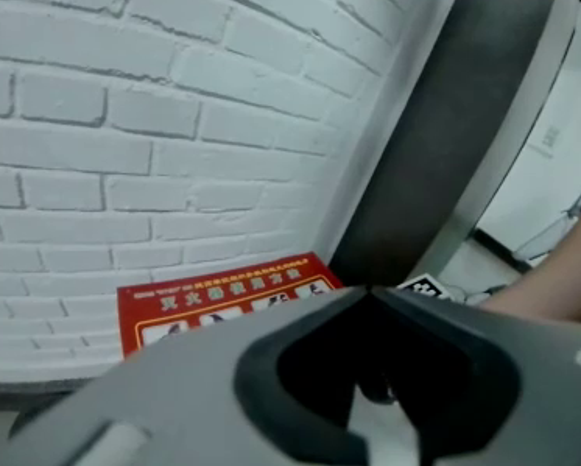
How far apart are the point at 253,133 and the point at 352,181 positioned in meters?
0.250

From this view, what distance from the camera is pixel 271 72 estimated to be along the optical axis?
0.283m

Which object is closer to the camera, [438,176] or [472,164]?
[472,164]

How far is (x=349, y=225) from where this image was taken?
1.895 feet

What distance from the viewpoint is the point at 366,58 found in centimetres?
31.7

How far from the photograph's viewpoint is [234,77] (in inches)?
10.65

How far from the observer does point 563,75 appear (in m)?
1.017

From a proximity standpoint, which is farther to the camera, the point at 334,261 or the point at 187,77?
the point at 334,261

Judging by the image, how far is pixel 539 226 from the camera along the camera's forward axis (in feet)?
5.691

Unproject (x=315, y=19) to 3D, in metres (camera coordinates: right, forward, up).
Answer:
(0.017, 0.244, 0.295)

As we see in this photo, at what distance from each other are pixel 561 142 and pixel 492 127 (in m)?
2.772

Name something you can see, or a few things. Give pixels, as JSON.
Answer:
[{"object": "fire extinguisher box", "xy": [225, 300]}]

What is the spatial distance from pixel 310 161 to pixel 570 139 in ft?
9.962

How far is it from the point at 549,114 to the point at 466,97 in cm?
277.8

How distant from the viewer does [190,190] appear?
362 mm

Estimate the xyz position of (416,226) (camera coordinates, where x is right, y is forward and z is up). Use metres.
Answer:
(0.246, 0.423, 0.004)

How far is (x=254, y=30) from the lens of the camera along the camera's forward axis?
234 mm

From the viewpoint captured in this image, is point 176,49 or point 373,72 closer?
point 176,49
